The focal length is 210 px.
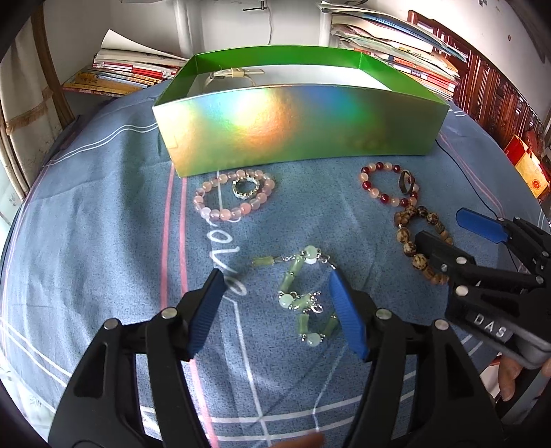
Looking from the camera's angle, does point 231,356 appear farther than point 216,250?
No

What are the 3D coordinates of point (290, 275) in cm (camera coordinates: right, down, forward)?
(0.9, 3.4, 12.5)

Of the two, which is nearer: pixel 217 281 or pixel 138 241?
pixel 217 281

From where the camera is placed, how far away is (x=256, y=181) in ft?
0.537

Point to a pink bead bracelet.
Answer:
[234, 198]

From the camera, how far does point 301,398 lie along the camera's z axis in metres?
0.083

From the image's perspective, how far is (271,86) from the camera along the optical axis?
0.393 feet

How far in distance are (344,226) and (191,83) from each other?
245 millimetres

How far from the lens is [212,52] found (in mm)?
224

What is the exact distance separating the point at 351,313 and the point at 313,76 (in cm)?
33.6

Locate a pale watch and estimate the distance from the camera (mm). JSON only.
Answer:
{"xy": [234, 74], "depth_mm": 186}

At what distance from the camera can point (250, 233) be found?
5.58 inches

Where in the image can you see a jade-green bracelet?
(303, 296)

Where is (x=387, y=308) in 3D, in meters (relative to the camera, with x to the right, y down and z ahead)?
(0.069, 0.055, 0.110)

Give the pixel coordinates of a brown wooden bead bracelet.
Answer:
[419,262]

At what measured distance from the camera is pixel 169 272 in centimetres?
12.4

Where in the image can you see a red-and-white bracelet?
(382, 186)

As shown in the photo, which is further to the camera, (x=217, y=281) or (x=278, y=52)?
(x=278, y=52)

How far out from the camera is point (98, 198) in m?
0.162

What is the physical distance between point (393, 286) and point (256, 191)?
119 millimetres

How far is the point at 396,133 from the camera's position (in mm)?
166

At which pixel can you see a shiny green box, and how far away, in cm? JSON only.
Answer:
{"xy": [296, 121], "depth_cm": 14.6}

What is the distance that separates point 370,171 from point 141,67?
1.525 ft
